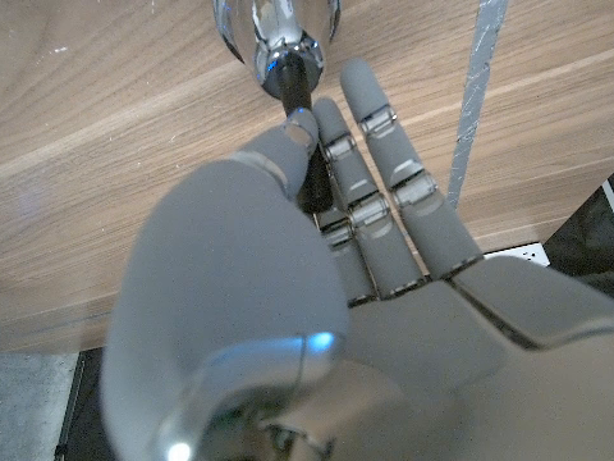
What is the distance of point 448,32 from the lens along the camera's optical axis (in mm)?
203

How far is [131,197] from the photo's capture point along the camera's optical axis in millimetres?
327

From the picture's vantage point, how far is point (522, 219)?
48.3 cm

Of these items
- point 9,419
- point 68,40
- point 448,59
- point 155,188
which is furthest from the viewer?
point 9,419

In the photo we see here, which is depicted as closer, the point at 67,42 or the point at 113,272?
the point at 67,42

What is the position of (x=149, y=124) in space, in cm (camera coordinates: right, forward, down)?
(-13.2, 24.8, -8.1)

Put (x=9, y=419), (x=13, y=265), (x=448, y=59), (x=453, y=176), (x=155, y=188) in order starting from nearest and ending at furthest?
(x=448, y=59)
(x=155, y=188)
(x=453, y=176)
(x=13, y=265)
(x=9, y=419)

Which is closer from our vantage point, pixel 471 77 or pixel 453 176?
pixel 471 77

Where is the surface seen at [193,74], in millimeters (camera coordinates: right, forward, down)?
(-82, 214, -104)

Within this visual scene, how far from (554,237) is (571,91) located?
1.664ft

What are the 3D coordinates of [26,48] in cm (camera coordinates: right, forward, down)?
(-17.6, 19.1, -10.5)

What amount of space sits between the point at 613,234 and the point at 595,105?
1.612 feet

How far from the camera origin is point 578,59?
23.0cm

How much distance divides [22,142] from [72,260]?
243mm

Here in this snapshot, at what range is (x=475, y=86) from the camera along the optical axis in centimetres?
24.3

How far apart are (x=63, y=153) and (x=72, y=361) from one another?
1.098m

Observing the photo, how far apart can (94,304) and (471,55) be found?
0.744 metres

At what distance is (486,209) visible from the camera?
44.0 cm

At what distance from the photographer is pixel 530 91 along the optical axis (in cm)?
25.2

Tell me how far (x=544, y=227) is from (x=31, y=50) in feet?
2.356

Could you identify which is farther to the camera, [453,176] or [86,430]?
[86,430]

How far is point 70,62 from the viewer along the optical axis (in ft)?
0.656

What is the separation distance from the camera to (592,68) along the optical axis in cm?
23.8
